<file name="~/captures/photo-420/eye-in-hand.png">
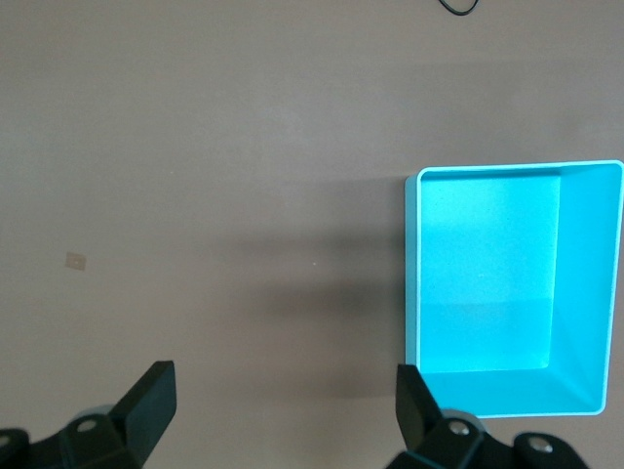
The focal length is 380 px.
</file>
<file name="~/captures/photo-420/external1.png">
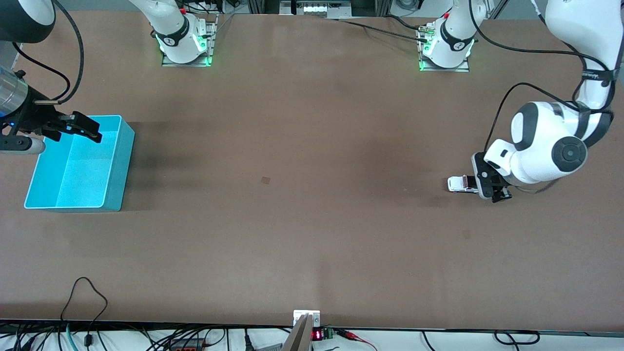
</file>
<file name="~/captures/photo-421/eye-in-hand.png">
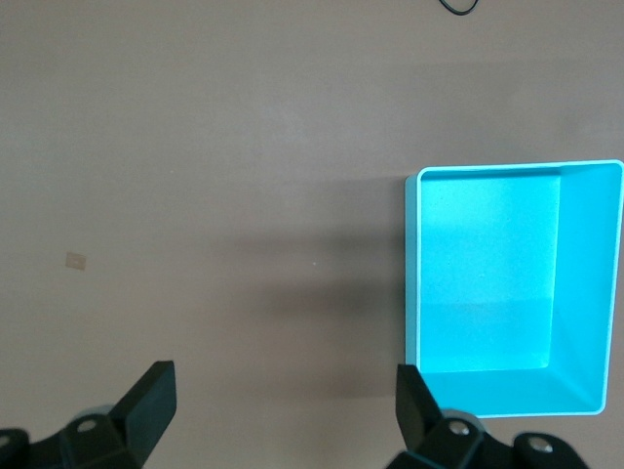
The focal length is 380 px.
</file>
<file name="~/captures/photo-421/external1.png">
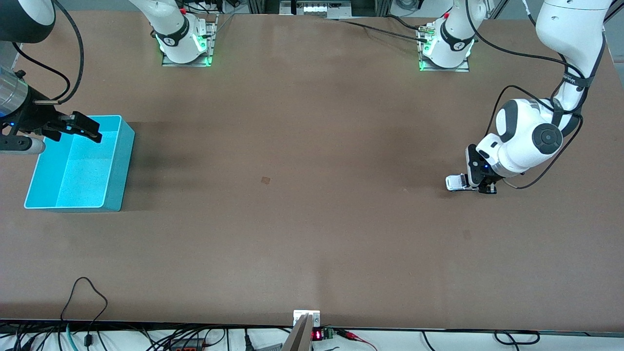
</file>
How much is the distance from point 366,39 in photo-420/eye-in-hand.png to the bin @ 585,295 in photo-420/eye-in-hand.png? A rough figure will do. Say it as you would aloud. Eighteen inches.
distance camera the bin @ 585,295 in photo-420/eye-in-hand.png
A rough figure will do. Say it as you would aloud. Nineteen inches.
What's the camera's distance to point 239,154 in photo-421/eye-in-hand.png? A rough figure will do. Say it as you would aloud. Twenty-one inches.
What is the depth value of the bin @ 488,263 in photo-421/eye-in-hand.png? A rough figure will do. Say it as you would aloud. Twenty-two inches.
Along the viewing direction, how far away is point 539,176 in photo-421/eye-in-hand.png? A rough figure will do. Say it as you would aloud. Twenty-one inches.
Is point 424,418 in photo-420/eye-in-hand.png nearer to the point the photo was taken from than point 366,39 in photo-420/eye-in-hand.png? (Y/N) Y.
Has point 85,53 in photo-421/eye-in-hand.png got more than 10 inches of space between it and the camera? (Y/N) Y.
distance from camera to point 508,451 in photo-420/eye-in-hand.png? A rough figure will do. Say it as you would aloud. Four inches.
